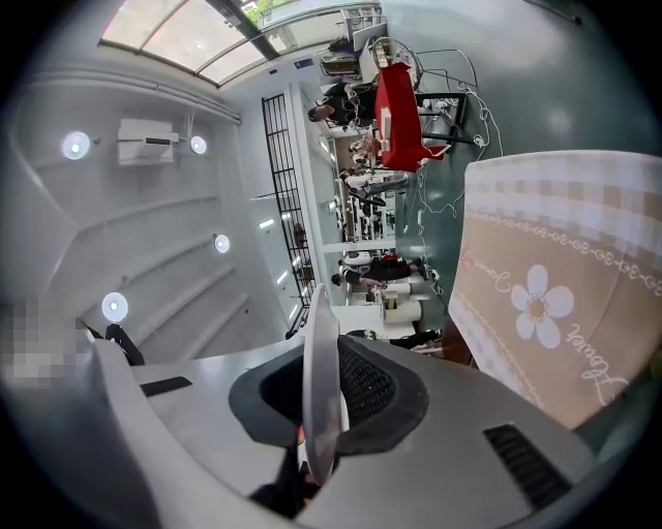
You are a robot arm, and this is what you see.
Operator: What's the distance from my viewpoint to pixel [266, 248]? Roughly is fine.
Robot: 671 cm
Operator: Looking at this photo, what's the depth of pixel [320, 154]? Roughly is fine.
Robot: 533 cm
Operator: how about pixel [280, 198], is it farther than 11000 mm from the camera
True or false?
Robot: false
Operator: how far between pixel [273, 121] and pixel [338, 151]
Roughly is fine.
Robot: 393 cm
